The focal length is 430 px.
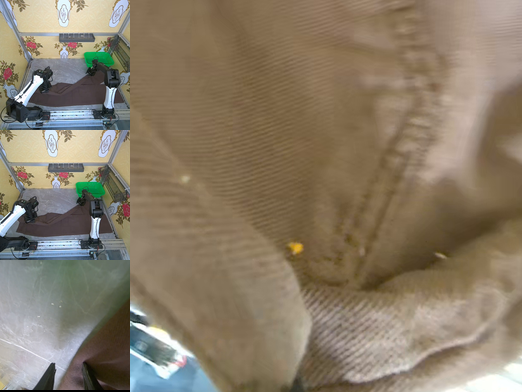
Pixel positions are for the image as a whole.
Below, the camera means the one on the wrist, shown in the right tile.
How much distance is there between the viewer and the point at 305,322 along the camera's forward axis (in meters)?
0.101

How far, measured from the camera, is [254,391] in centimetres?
8.3

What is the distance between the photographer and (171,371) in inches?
13.21

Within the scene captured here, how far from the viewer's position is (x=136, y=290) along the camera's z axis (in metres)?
0.092

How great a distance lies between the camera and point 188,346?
0.089 meters

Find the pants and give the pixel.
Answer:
(237, 35)

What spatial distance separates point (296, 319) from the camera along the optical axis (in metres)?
0.099
